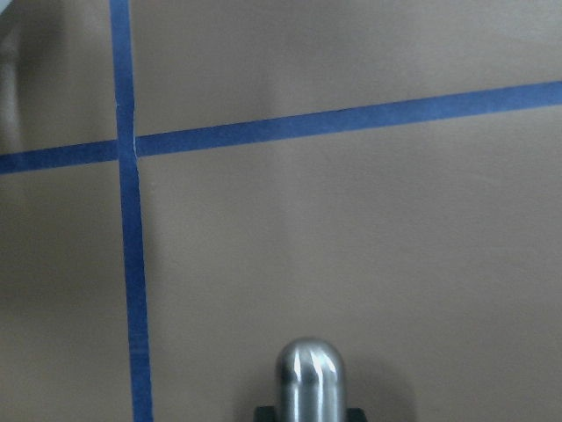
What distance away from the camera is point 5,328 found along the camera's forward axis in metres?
0.198

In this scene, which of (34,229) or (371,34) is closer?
(371,34)

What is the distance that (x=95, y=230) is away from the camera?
193 mm

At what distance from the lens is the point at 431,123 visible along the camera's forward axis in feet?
0.561

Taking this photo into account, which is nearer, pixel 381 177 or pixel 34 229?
pixel 381 177

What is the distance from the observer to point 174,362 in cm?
18.3

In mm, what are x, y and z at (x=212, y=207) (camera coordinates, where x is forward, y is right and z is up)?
(184, -31, 3)

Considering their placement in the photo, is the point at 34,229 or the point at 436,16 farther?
the point at 34,229

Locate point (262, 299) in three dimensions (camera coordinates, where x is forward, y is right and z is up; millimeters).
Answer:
(178, -8, -37)

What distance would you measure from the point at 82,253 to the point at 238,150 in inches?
3.51

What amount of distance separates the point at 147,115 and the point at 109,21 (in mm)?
51

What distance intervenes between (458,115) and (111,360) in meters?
0.187

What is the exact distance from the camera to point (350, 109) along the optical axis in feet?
0.580

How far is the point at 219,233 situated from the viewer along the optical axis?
183 mm

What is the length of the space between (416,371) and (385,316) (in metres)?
0.025

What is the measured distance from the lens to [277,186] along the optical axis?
0.180m

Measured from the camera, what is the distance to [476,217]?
0.166 metres

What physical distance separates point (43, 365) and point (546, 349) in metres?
0.220

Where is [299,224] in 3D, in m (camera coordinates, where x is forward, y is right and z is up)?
(0.177, 0.008, -0.005)

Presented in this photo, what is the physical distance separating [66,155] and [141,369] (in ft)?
0.354

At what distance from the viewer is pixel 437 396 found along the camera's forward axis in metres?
0.164
